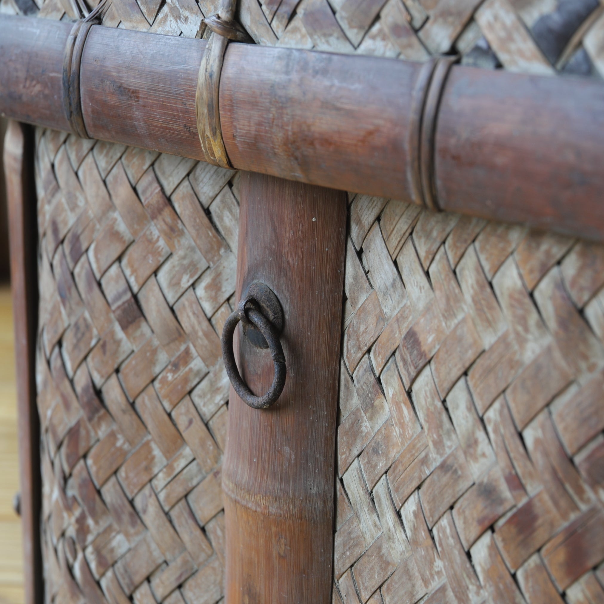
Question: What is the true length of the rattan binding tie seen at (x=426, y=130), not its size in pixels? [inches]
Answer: About 2.0 inches.

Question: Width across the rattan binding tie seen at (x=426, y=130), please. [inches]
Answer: About 0.3 inches.

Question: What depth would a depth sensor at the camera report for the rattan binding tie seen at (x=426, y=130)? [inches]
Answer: About 14.9 inches.

